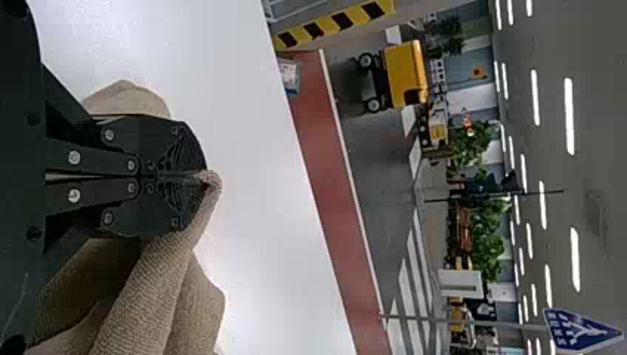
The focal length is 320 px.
[request] Is point (578, 187) farther from the camera than point (258, 320)? Return a boolean.
[reply] true
[request] Is point (413, 225) farther from the camera than point (454, 244)? Return a boolean.
[reply] false
[request] Is point (488, 110) farther from the camera than point (222, 271)? Return a boolean.
[reply] true
[request] Determine whether point (567, 111) is positioned at a distance of less than 10 metres from the camera. Return a boolean.
[reply] true
